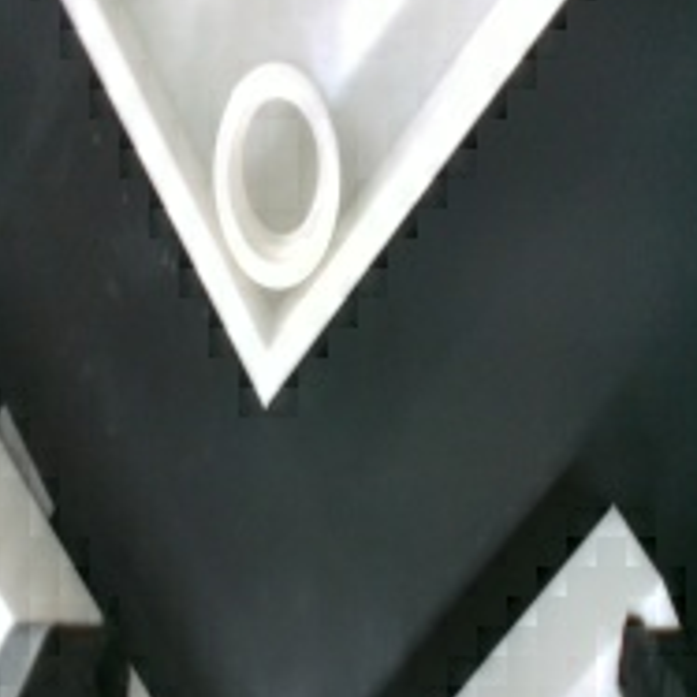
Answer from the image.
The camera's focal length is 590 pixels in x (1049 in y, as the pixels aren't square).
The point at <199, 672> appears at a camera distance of 0.219 m.
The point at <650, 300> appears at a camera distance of 0.206 m.
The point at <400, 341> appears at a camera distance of 0.203 m.
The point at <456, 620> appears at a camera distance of 0.223 m.
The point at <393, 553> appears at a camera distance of 0.217 m.
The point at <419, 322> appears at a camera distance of 0.202 m.
